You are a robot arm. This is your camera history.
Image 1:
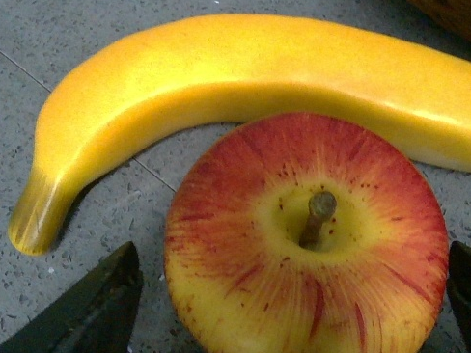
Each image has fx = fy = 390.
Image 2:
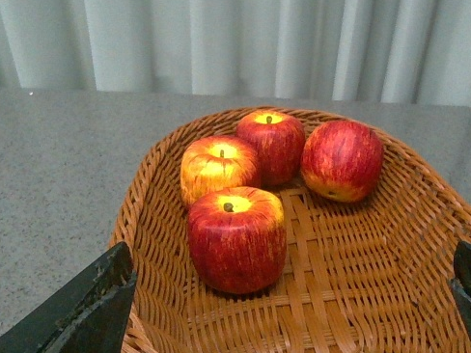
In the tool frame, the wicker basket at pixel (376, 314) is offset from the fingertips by 7.4 centimeters to the right, 14.3 centimeters down and 9.3 centimeters forward.
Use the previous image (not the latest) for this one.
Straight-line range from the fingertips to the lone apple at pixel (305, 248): 1.8 centimeters.
